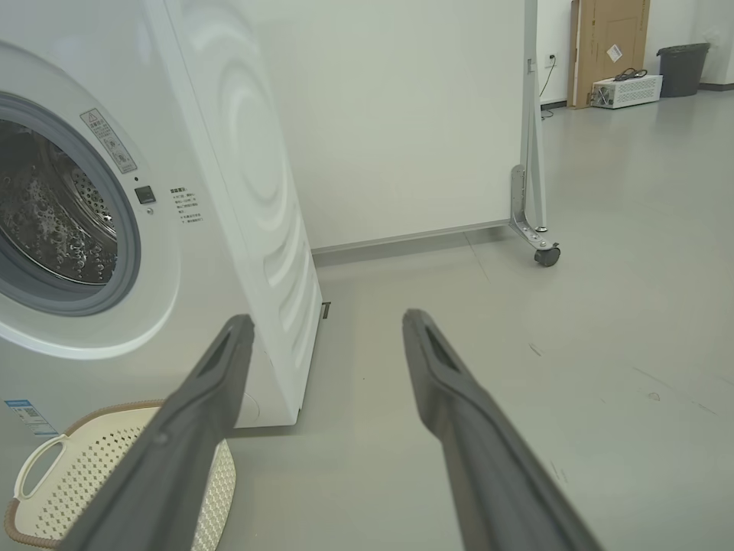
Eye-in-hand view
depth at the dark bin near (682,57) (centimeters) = 244.5
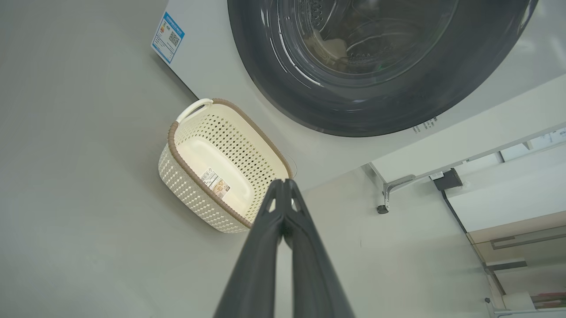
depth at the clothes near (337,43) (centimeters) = 42.9
